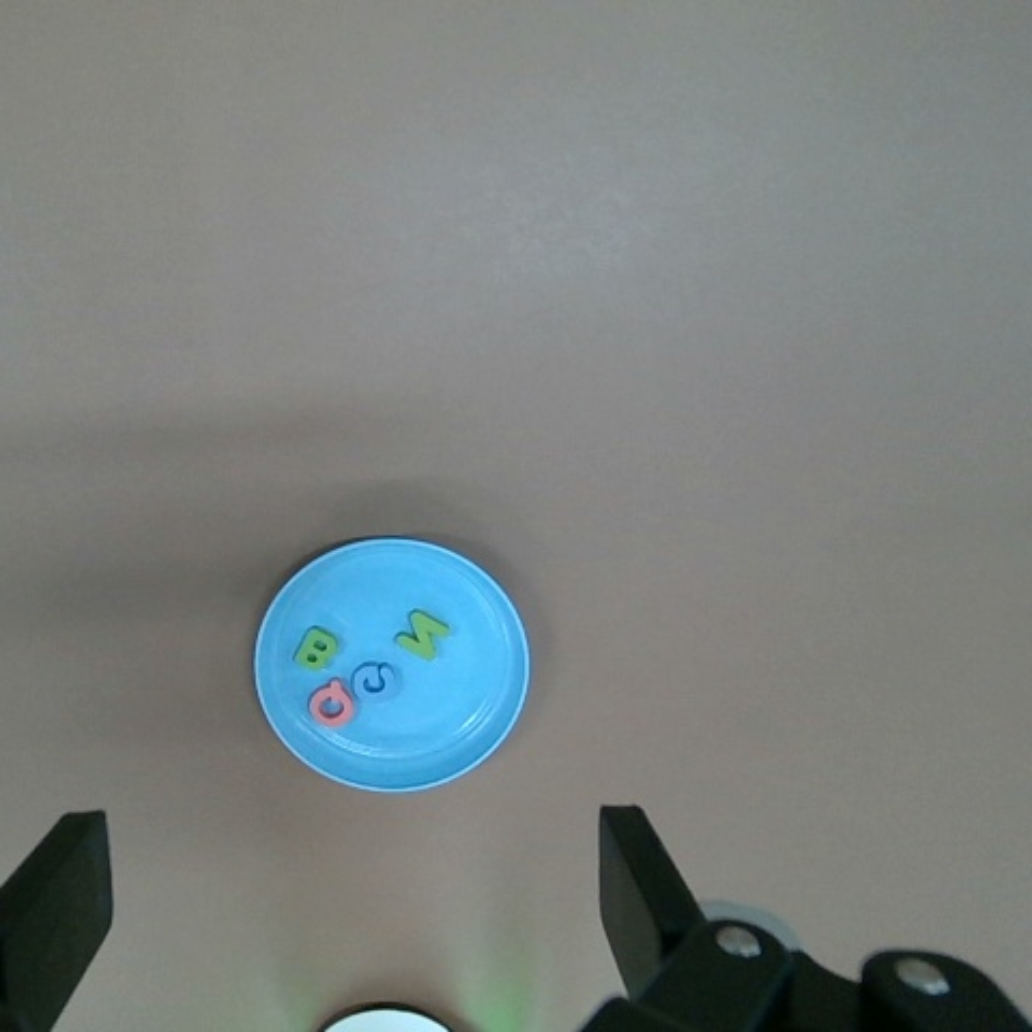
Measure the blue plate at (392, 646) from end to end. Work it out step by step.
Physical span ≈ 19.7 cm
Edge pixels: (254, 664), (527, 664)
Span in pixels = 527 − 254 = 273 px
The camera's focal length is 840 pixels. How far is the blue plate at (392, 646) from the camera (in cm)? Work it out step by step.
Depth = focal length × physical span ÷ span in pixels = 840 × 19.7 ÷ 273 = 60.6 cm
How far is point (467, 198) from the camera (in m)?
0.545
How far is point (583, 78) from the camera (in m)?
0.528
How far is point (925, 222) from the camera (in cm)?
54.9
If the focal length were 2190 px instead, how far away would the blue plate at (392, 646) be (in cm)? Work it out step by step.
Depth = focal length × physical span ÷ span in pixels = 2190 × 19.7 ÷ 273 = 158.0 cm
